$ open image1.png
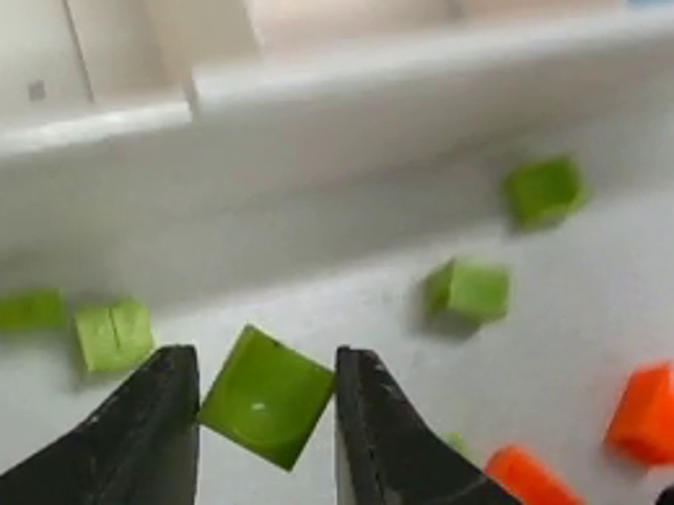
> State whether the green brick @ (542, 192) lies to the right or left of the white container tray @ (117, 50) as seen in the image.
Right
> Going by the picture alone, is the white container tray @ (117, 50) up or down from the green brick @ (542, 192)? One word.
Up
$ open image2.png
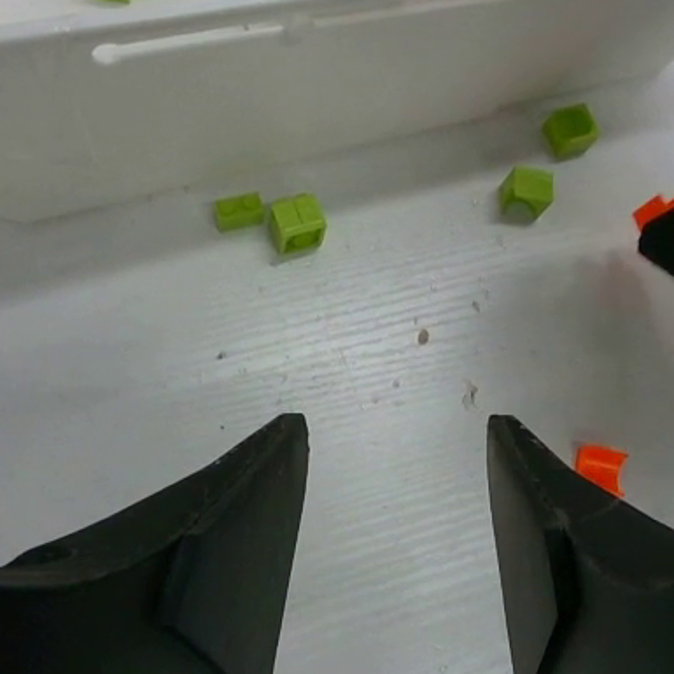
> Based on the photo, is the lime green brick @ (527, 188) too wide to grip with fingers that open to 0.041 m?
No
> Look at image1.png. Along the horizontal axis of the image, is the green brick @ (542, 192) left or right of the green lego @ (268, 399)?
Right
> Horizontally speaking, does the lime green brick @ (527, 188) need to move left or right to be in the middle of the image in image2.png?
Left
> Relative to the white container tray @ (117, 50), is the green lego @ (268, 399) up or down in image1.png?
Down
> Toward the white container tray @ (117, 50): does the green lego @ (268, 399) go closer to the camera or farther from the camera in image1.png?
Farther
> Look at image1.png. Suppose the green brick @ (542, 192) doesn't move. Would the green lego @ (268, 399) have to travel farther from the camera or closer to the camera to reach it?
Farther
